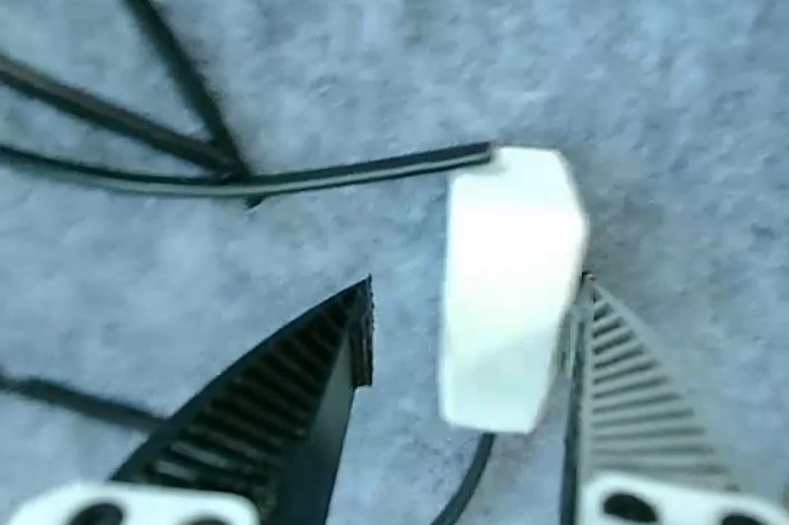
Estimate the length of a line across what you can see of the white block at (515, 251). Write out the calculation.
True size ~ 5.5 cm
Edge pixels: (506, 432), (521, 147)
Size in the image = sqrt((521 - 506)**2 + (432 - 147)**2) = 285 px
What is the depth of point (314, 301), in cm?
14.3
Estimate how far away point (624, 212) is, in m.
0.130
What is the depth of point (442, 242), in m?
0.134
